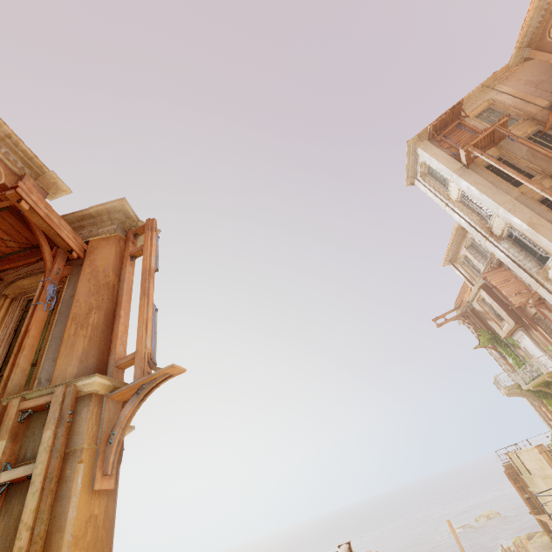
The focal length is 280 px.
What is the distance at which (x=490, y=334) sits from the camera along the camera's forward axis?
85.6 ft

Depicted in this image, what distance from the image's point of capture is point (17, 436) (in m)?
3.79

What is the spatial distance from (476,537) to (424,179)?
62.5m

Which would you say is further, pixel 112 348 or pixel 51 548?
pixel 112 348

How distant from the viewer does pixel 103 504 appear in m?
3.63

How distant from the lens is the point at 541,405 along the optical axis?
24.3 m

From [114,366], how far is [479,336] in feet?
105

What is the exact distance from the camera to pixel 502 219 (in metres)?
15.6

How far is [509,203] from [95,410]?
775 inches

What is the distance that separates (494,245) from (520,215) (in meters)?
2.86

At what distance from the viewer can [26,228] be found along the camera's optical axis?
6027mm

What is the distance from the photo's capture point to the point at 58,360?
187 inches

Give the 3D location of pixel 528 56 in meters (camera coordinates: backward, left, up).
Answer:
(-15.74, -14.28, 12.42)

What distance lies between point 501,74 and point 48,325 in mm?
27467

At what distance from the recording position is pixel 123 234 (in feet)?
23.5

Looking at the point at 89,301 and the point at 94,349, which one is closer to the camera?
the point at 94,349

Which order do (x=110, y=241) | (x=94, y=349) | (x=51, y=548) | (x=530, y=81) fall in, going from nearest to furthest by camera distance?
(x=51, y=548)
(x=94, y=349)
(x=110, y=241)
(x=530, y=81)

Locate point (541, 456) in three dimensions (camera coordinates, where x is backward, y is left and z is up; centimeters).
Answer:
(-1708, -1627, -1105)

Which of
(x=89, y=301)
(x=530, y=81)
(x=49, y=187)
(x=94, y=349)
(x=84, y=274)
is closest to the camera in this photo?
(x=94, y=349)

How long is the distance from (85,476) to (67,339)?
239cm

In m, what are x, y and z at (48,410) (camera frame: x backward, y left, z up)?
(-4.08, 3.32, -1.96)

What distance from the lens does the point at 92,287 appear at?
5.80m

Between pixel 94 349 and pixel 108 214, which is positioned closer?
pixel 94 349
